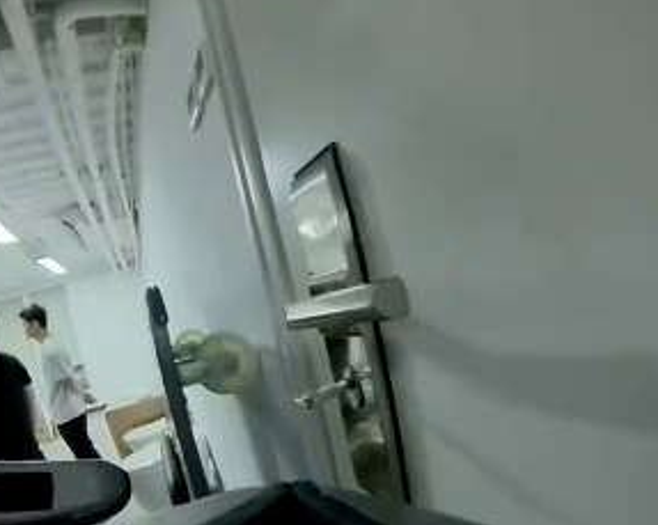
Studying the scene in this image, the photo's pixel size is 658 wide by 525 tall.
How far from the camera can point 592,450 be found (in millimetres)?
137

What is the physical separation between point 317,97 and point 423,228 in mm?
150

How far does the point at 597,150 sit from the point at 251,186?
15.55 inches

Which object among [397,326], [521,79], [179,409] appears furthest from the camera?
[179,409]

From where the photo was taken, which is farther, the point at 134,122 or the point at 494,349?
the point at 134,122

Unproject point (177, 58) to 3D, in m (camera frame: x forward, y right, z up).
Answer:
(0.755, -0.356, 0.510)

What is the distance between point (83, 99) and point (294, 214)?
1.772 metres

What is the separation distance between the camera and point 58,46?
3.475 feet

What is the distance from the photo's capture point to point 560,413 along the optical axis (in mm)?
152

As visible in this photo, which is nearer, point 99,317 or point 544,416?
point 544,416

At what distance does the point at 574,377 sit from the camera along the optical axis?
0.478ft

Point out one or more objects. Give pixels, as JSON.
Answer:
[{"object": "key", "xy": [317, 397]}]

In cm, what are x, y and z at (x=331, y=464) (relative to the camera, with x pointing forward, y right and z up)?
(39.3, 0.6, -25.4)

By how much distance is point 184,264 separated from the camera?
1192 mm

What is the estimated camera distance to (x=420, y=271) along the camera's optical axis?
22.6cm

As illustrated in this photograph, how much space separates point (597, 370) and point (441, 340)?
0.317ft

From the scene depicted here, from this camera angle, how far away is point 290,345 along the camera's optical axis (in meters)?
0.434

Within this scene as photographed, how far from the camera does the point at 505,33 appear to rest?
14.8 cm
